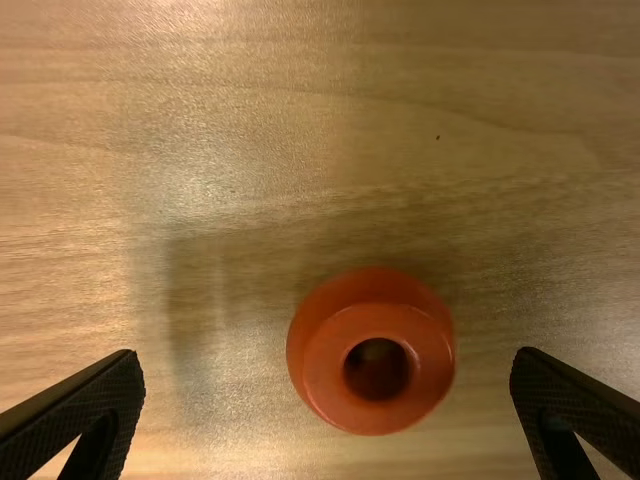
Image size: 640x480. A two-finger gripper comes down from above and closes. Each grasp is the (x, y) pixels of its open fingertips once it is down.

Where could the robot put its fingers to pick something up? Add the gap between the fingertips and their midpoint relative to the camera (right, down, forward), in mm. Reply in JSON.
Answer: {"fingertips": [[249, 360], [485, 301]], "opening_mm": 66, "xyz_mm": [12, 25, 106]}

